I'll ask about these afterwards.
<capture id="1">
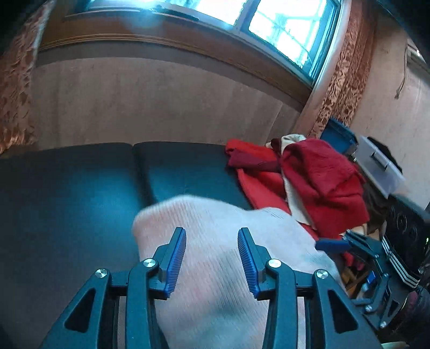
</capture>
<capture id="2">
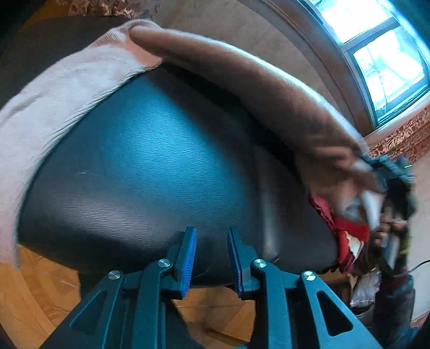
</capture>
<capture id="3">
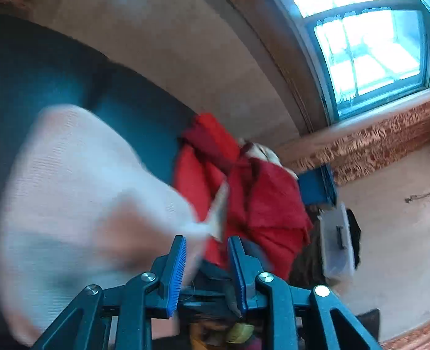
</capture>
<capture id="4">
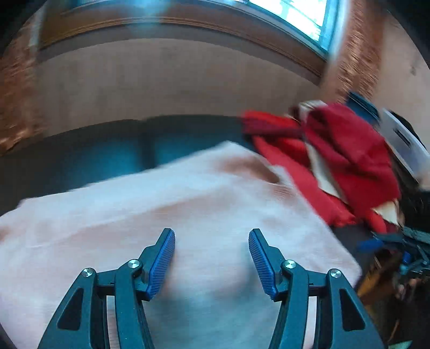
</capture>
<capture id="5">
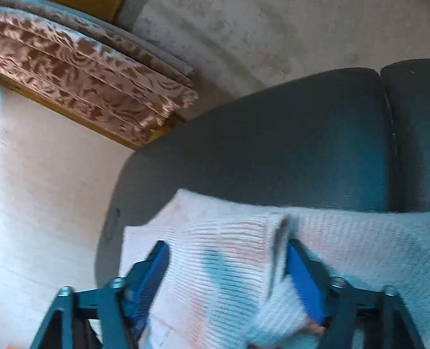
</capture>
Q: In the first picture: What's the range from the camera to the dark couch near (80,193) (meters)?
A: ~0.258 meters
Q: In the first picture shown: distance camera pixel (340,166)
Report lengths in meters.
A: ~0.353 meters
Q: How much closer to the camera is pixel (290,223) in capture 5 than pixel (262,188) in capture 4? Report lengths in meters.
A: 0.055 meters
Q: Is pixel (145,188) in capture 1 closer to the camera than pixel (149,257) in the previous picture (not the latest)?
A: No
